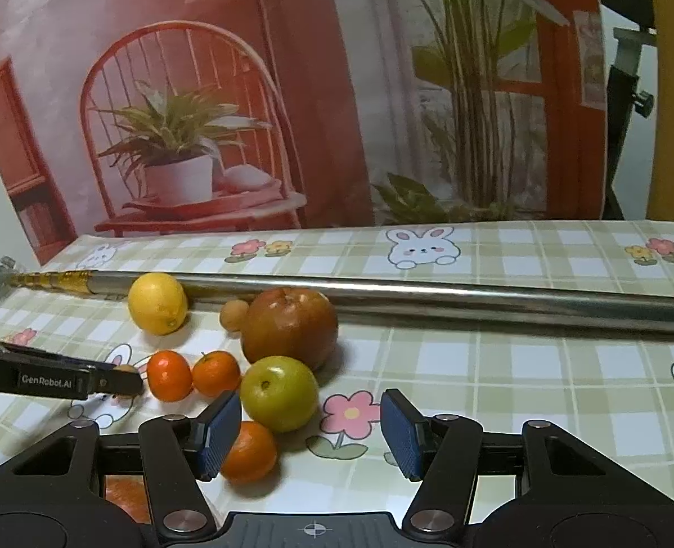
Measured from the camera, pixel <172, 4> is 52.5 cm away.
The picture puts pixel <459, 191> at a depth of 62.8 cm.
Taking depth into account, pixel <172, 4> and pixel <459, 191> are 54.0 cm apart.
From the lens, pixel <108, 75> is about 60.3 cm away.
